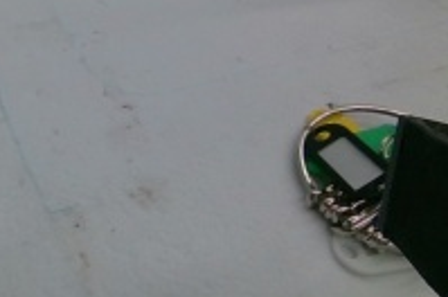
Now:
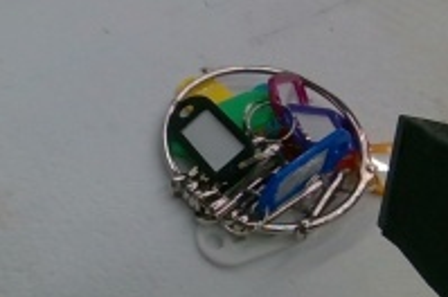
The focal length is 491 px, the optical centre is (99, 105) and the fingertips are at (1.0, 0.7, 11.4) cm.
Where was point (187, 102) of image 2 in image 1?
[323, 128]
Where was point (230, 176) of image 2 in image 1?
[369, 196]
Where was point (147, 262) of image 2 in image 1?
[288, 258]
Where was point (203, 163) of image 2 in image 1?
[341, 181]
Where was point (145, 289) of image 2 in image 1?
[287, 280]
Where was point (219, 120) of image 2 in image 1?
[357, 147]
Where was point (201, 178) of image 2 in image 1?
[338, 195]
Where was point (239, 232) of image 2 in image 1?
[374, 246]
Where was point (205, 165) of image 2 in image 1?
[344, 183]
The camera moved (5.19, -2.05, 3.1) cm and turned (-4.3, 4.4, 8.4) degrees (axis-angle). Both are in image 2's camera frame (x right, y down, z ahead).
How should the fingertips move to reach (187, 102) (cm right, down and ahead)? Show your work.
Match in image 1: (323, 128)
Lens distortion: small
Without the rotation = (323, 128) rotated by (4.3, -4.4, -8.4) degrees = (278, 62)
Disparity in x = 278 - 187 = 91 px
Pixels from centre = 278 - 99 = 179 px
Depth = (focal length * move right - pixels from centre * move ahead) / disparity = (491 * 5.19 - 179 * 3.1) / 91 = (2548.29 - 554.9) / 91 = 1993.39 / 91 = 21.9 cm
Right of the camera = (x - centre x) * depth / focal length = (187 - 99) * 21.9 / 491 = 3.9 cm
Down from the camera = (y - centre y) * depth / focal length = (102 - 105) * 21.9 / 491 = -0.1 cm
Offset = (right, down, depth) - fingertips = (3.9, -0.1, 21.9) - (1.0, 0.7, 11.4) = (2.9, -0.8, 10.5) cm
Would the fingertips close on that exact spot? no
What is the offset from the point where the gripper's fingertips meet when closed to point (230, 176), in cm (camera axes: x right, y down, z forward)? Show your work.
Match in image 1: (369, 196)
Lens distortion: small
Without the rotation = (369, 196) rotated by (4.3, -4.4, -8.4) degrees = (327, 120)
Disparity in x = 327 - 230 = 97 px
Pixels from centre = 327 - 99 = 228 px
Depth = (focal length * move right - pixels from centre * move ahead) / disparity = (491 * 5.19 - 228 * 3.1) / 97 = (2548.29 - 706.8) / 97 = 1841.49 / 97 = 19.0 cm
Right of the camera = (x - centre x) * depth / focal length = (230 - 99) * 19.0 / 491 = 5.1 cm
Down from the camera = (y - centre y) * depth / focal length = (176 - 105) * 19.0 / 491 = 2.7 cm
Offset = (right, down, depth) - fingertips = (5.1, 2.7, 19.0) - (1.0, 0.7, 11.4) = (4.1, 2.0, 7.6) cm
Would the fingertips close on that exact spot? no
